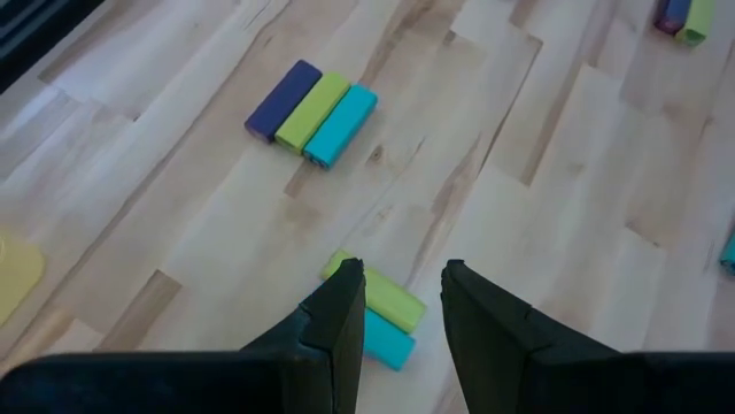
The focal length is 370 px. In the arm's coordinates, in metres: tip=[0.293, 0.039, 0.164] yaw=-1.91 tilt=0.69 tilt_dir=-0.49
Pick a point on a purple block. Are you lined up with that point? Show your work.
Purple block: pixel (284, 98)
Where the gripper would land if lowered straight down: (355, 314)
Error right in the picture: about -0.062 m
Error up in the picture: about 0.167 m
Picture right, in the arm's axes = (cos(yaw), sin(yaw)) = (cos(-1.91), sin(-1.91)) = (-0.333, -0.943)
Picture up, in the arm's axes = (-sin(yaw), cos(yaw)) = (0.943, -0.333)
Move = error right * picture right + error up * picture up = -0.062 * (-0.333, -0.943) + 0.167 * (0.943, -0.333) = (0.178, 0.003) m
New position = tip + move = (0.293, 0.039) + (0.178, 0.003) = (0.471, 0.042) m
Distance to move = sqrt(0.178^2 + 0.003^2) = 0.178 m
Lined up (within 0.02 m)? 0.178 >= 0.02, so no
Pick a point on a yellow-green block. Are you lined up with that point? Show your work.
Yellow-green block: pixel (312, 110)
Where the gripper would land if lowered straight down: (355, 314)
Error right in the picture: about -0.038 m
Error up in the picture: about 0.157 m
Picture right, in the arm's axes = (cos(yaw), sin(yaw)) = (cos(-1.91), sin(-1.91)) = (-0.333, -0.943)
Picture up, in the arm's axes = (-sin(yaw), cos(yaw)) = (0.943, -0.333)
Move = error right * picture right + error up * picture up = -0.038 * (-0.333, -0.943) + 0.157 * (0.943, -0.333) = (0.161, -0.016) m
New position = tip + move = (0.293, 0.039) + (0.161, -0.016) = (0.454, 0.023) m
Distance to move = sqrt(0.161^2 + (-0.016)^2) = 0.162 m
Lined up (within 0.02 m)? 0.162 >= 0.02, so no
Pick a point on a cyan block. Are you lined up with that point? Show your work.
Cyan block: pixel (333, 137)
Where the gripper would land if lowered straight down: (355, 314)
Error right in the picture: about -0.021 m
Error up in the picture: about 0.134 m
Picture right, in the arm's axes = (cos(yaw), sin(yaw)) = (cos(-1.91), sin(-1.91)) = (-0.333, -0.943)
Picture up, in the arm's axes = (-sin(yaw), cos(yaw)) = (0.943, -0.333)
Move = error right * picture right + error up * picture up = -0.021 * (-0.333, -0.943) + 0.134 * (0.943, -0.333) = (0.133, -0.025) m
New position = tip + move = (0.293, 0.039) + (0.133, -0.025) = (0.426, 0.014) m
Distance to move = sqrt(0.133^2 + (-0.025)^2) = 0.135 m
Lined up (within 0.02 m)? 0.135 >= 0.02, so no
